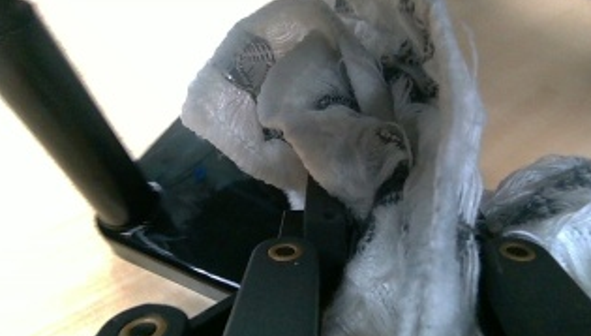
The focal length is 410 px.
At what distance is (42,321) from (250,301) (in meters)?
0.094

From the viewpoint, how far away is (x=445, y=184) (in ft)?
0.237

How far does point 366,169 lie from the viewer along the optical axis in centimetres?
8.6

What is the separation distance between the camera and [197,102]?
102mm

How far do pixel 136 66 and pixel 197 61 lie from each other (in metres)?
0.029

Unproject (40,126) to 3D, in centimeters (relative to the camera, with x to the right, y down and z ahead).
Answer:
(-5.6, -0.9, 9.6)

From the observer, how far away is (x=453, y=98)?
7.7 centimetres

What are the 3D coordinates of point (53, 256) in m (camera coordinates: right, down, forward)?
(-0.078, 0.029, 0.138)

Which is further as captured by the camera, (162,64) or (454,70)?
(162,64)

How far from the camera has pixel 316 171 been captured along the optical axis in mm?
89

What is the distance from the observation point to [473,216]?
0.071 meters

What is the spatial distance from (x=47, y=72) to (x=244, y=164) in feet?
0.147

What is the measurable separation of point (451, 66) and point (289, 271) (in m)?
0.050

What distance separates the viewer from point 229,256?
10.6 cm

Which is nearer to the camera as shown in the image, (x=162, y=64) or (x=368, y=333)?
(x=368, y=333)

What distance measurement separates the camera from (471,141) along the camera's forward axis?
0.242 ft

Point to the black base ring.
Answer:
(181,241)

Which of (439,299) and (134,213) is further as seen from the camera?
(134,213)
